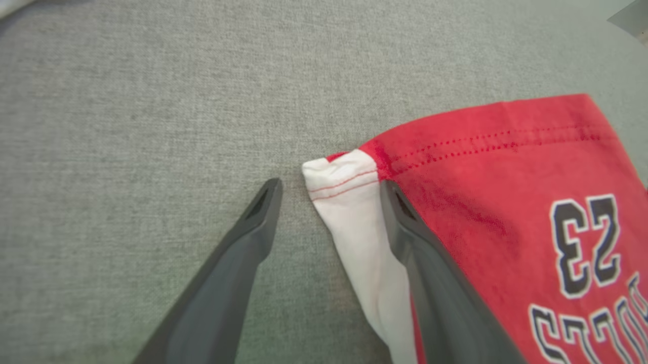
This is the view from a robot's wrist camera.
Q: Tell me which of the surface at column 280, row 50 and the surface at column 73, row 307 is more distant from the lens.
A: the surface at column 280, row 50
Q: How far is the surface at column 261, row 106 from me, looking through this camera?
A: 113 mm
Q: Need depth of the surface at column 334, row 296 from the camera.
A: 98 mm
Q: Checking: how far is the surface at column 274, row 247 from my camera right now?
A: 97 mm
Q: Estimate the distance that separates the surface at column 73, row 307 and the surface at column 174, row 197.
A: 47 mm
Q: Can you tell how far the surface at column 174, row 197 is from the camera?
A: 93 mm
